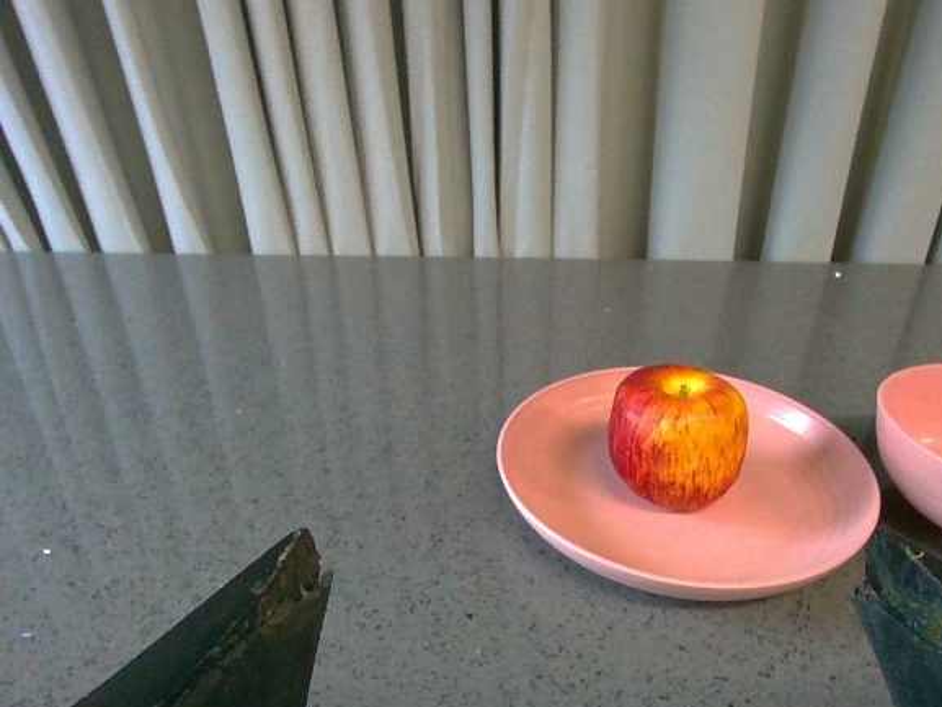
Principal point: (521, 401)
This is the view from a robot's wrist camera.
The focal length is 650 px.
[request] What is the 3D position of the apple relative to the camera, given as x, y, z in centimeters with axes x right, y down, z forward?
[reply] (7.3, 0.7, 30.8)
